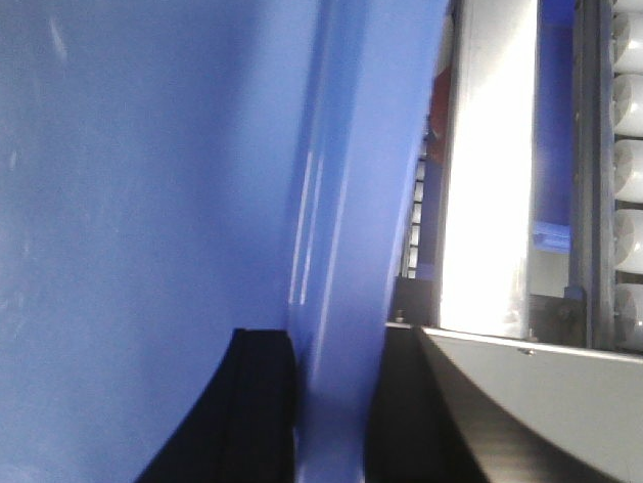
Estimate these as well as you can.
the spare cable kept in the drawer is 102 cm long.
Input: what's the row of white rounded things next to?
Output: a grey upright rail
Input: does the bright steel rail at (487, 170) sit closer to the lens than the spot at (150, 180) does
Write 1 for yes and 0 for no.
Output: 0
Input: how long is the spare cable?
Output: the spare cable is 102 cm long.
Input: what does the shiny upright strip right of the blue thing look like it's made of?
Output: it looks like it's made of metal.
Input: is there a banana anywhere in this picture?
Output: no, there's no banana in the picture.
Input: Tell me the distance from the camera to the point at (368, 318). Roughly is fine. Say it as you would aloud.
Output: nine centimetres
